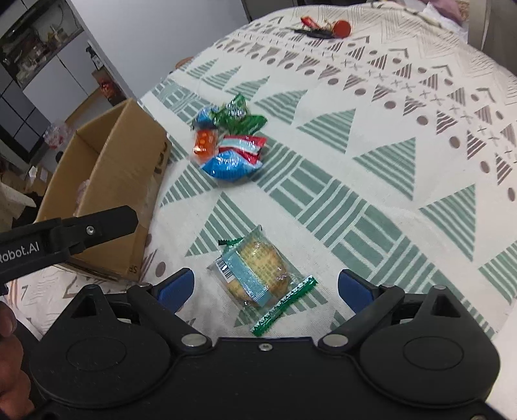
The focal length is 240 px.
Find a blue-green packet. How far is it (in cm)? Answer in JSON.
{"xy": [255, 273], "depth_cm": 17.7}
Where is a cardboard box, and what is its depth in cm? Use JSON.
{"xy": [121, 151], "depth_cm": 21.7}
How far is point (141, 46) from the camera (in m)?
0.99
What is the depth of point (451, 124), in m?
0.21
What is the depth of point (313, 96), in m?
0.29
